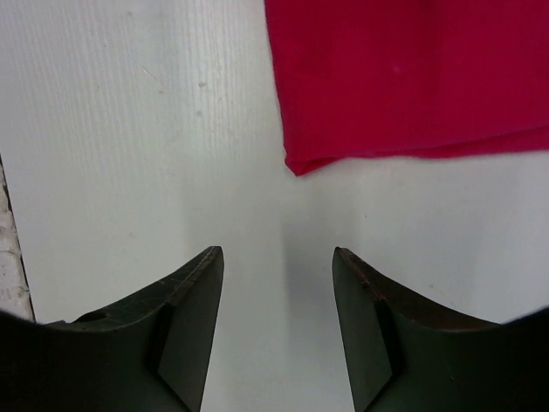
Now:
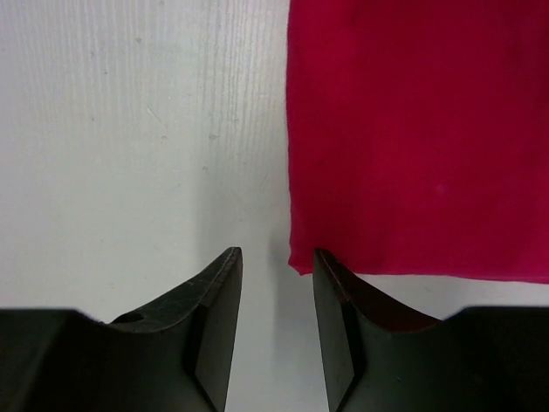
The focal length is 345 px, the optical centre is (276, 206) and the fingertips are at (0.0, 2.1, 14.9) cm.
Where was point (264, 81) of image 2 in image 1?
[237, 30]
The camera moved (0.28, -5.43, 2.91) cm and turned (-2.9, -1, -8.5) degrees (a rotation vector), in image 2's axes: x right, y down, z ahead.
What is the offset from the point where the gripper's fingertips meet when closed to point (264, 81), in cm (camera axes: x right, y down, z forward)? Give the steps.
In image 1: (237, 30)
Lens distortion: small
With the camera's turn undone = (237, 30) rotated by (2.9, 1, 8.5) degrees = (271, 4)
Parallax in y = 4 - 81 = -77 px
Pixels from centre = 4 - 206 = -202 px
Depth = (focal length * move down - pixels from centre * move ahead) / parallax = (345 * (-5.43) - (-202) * 2.91) / (-77) = (-1873.35 - (-587.82)) / (-77) = -1285.53 / (-77) = 16.7 cm
Right of the camera = (x - centre x) * depth / focal length = (264 - 276) * 16.7 / 345 = -0.6 cm
Down from the camera = (y - centre y) * depth / focal length = (81 - 206) * 16.7 / 345 = -6.1 cm
Offset = (right, down, depth) - fingertips = (-0.6, -6.1, 16.7) - (0.0, 2.1, 14.9) = (-0.6, -8.2, 1.8) cm
If I closed now, would that point be between the fingertips? no
